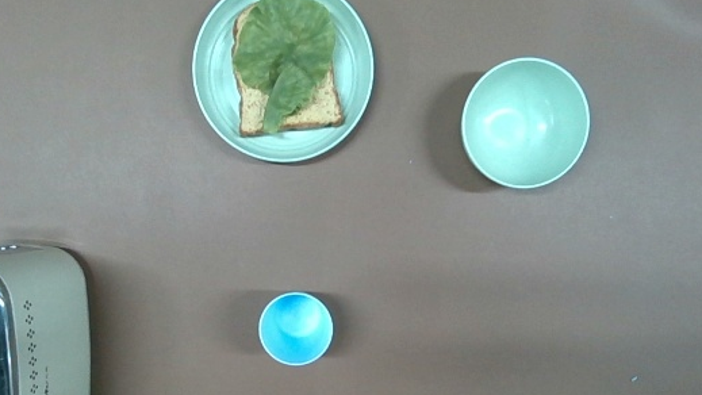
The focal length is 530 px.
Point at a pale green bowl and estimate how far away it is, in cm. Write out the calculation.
Pixel: (525, 123)
Endpoints: (525, 58), (525, 187)
Size in pixels = 187 - 58 = 129 px
Actual size: about 13.5 cm
Depth = focal length * actual size / size in pixels = 530 * 13.5 / 129 = 55.5 cm
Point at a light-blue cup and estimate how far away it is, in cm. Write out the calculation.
Pixel: (296, 325)
Endpoints: (259, 328), (332, 328)
Size in pixels = 332 - 259 = 73 px
Actual size: about 8.1 cm
Depth = focal length * actual size / size in pixels = 530 * 8.1 / 73 = 58.8 cm
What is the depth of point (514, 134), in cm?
59.2
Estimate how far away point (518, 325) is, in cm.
62.8
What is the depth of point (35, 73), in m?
0.598
